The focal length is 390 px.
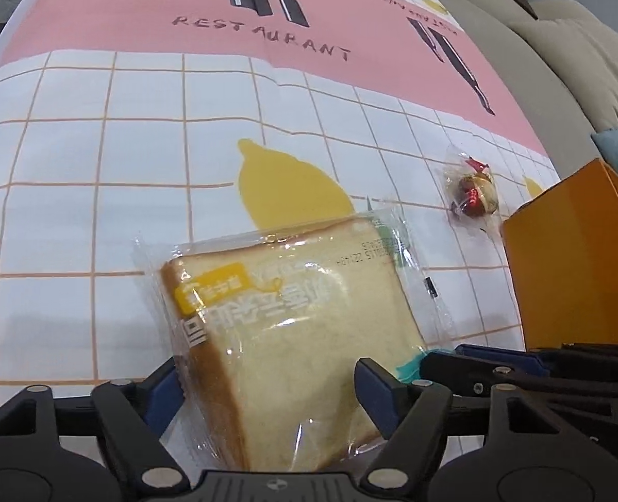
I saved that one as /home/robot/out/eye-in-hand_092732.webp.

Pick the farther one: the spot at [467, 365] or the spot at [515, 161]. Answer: spot at [515, 161]
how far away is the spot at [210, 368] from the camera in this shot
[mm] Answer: 132
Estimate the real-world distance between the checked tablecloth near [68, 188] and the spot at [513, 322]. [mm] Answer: 312
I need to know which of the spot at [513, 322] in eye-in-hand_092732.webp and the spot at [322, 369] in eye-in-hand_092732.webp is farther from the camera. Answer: spot at [513, 322] in eye-in-hand_092732.webp
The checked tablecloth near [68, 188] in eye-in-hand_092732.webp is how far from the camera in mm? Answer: 165
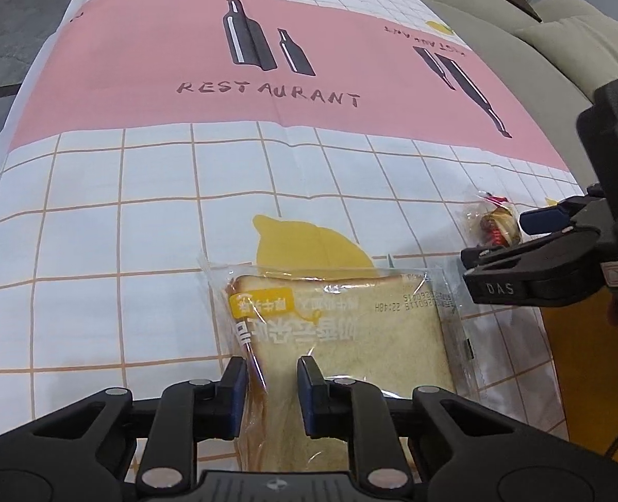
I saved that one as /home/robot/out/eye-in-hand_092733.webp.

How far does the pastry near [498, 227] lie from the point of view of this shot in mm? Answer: 272
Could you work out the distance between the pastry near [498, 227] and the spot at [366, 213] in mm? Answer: 108
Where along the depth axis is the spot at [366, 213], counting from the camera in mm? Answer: 262
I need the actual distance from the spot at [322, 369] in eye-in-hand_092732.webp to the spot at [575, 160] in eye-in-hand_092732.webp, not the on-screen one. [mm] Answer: 644
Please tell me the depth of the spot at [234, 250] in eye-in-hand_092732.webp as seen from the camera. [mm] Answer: 153
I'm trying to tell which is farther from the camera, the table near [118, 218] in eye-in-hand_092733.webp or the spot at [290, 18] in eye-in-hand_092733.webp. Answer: spot at [290, 18] in eye-in-hand_092733.webp
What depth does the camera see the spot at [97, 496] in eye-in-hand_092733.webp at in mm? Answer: 46
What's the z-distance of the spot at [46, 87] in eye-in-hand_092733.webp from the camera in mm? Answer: 253
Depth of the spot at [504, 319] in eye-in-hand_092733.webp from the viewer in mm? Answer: 254
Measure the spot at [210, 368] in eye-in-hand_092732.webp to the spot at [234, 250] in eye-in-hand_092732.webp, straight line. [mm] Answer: 48
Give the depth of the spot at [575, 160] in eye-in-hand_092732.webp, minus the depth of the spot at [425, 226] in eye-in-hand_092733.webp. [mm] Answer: 264
